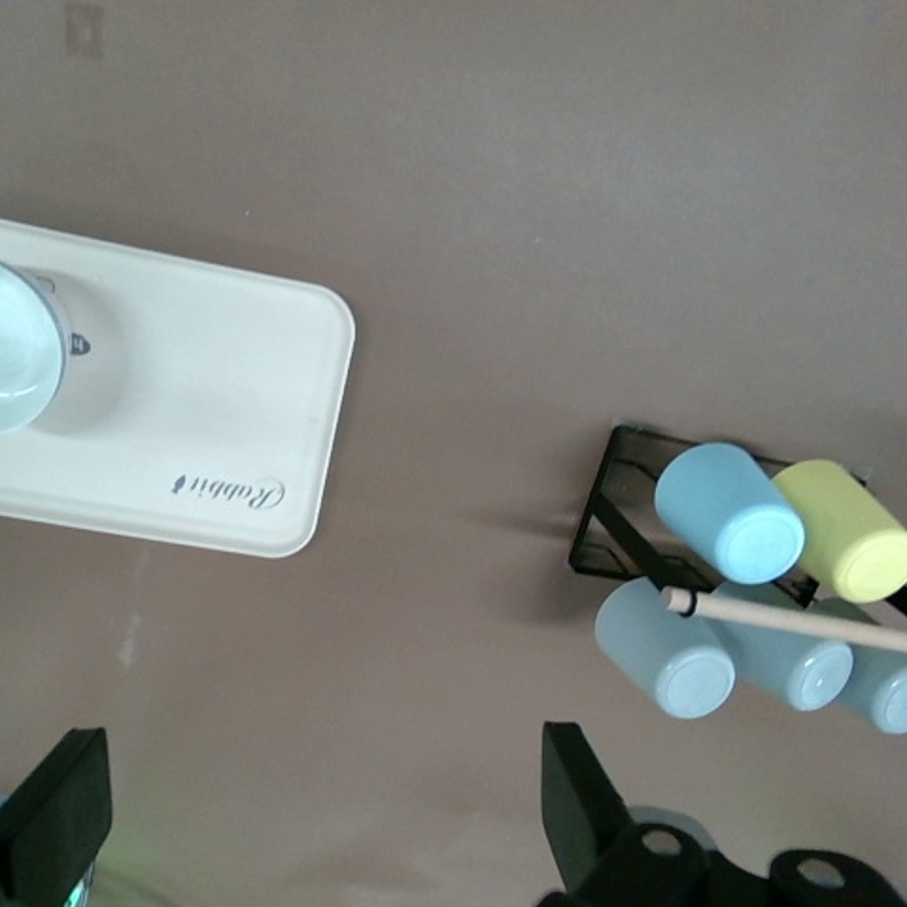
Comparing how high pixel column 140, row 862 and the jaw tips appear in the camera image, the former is lower.
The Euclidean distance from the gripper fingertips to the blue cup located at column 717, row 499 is 38 cm.
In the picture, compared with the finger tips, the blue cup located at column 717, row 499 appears higher.
